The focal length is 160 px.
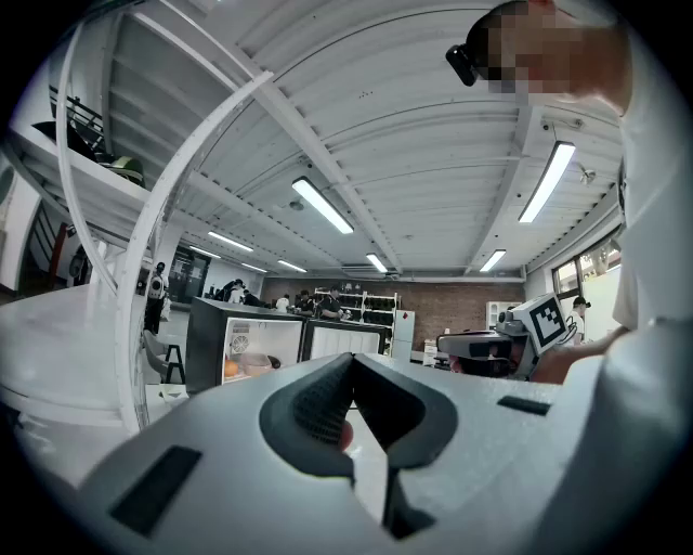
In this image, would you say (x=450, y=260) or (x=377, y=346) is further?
(x=450, y=260)

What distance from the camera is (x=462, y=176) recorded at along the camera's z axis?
1501 millimetres

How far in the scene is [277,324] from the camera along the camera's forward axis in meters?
0.805

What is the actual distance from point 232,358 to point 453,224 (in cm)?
320.3

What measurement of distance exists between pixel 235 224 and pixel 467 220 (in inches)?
189.43

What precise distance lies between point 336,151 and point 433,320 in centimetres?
473.5

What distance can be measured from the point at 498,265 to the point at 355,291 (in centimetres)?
429.5

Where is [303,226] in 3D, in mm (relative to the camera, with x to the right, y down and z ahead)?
(-959, -1031, 3320)

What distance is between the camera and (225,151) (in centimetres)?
146.0

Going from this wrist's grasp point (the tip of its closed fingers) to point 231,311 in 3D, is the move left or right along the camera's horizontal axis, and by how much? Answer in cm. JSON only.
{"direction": "left", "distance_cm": 38.1}

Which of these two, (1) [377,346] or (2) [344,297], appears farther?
(2) [344,297]

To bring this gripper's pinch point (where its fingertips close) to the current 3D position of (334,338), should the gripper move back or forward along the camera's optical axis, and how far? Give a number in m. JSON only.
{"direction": "forward", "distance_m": 0.662}

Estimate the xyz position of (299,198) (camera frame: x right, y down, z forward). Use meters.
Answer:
(-0.792, -1.209, 2.417)

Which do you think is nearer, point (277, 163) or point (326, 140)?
point (326, 140)

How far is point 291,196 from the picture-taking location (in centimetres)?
237.1

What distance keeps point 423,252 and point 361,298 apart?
2.327 metres

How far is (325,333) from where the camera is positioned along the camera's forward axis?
2.512 feet

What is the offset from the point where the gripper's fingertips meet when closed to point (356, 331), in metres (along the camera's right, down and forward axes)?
(0.031, 0.234, 0.695)

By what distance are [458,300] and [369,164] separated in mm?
4518

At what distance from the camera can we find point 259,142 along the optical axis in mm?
1398

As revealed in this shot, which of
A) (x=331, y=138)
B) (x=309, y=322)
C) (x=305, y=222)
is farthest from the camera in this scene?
(x=305, y=222)

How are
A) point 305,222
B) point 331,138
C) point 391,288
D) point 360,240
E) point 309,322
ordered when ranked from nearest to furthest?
point 309,322, point 331,138, point 305,222, point 360,240, point 391,288

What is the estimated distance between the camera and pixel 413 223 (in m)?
2.683

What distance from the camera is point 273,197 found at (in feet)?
7.952

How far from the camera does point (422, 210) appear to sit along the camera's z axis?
229.0 centimetres

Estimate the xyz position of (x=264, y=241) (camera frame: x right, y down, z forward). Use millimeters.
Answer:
(-2356, -937, 4237)

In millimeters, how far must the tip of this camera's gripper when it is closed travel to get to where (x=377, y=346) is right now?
780
